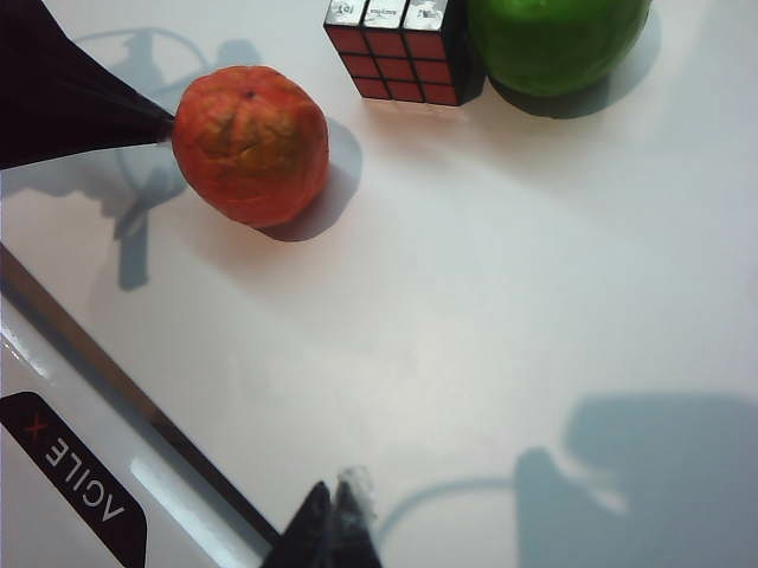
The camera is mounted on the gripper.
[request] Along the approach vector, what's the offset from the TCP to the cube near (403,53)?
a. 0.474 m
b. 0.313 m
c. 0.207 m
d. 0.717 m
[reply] c
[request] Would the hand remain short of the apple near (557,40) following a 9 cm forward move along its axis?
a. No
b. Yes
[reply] b
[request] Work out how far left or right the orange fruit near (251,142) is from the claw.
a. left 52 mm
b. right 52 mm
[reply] a
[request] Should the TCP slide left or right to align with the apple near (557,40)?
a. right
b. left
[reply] a
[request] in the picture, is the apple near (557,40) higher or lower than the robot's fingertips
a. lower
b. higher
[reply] b
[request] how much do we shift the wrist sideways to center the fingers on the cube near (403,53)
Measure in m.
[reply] right 0.013 m
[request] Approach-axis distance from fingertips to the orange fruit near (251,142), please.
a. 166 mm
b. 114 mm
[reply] a
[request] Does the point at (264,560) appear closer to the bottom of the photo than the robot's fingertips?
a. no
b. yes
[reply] b
